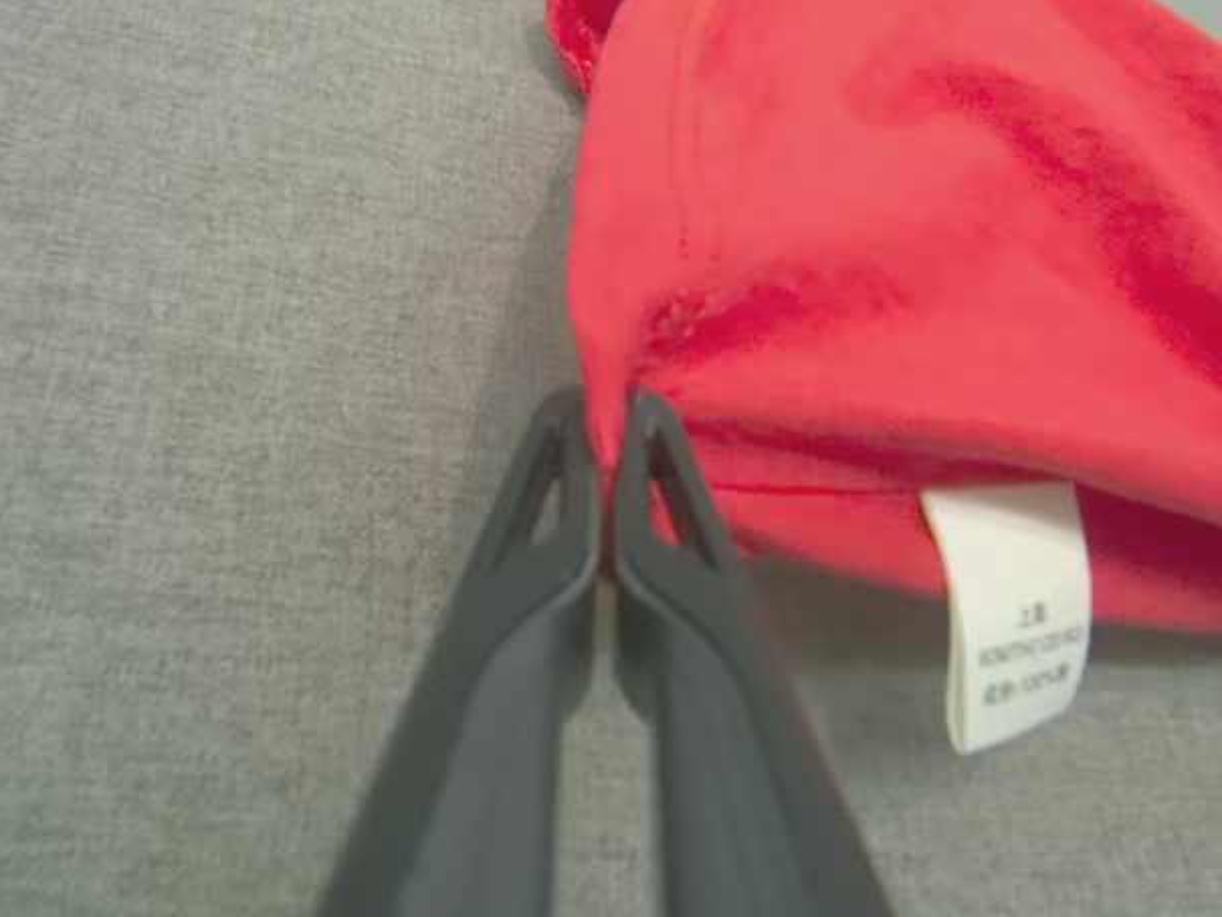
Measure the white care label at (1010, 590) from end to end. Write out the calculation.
Physical size ≈ 3.2 cm
Edge pixels: (999, 487), (1027, 730)
Apparent size = √((1027 - 999)² + (730 - 487)²) = 245 px
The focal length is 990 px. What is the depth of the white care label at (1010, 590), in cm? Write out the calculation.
Depth = focal length × physical size / apparent size = 990 × 3.2 / 245 = 12.9 cm
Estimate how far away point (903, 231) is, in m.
0.152
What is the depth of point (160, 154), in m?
0.165
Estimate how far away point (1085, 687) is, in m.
0.157
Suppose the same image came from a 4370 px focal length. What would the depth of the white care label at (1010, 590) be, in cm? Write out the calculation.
Depth = focal length × physical size / apparent size = 4370 × 3.2 / 245 = 57.1 cm
